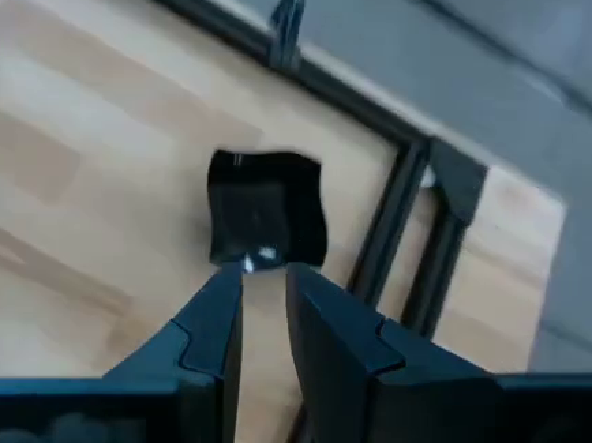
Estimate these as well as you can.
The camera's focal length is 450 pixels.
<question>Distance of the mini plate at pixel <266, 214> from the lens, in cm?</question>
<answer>I'd estimate 31.9 cm.</answer>
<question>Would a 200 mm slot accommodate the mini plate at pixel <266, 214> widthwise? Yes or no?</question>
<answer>Yes.</answer>
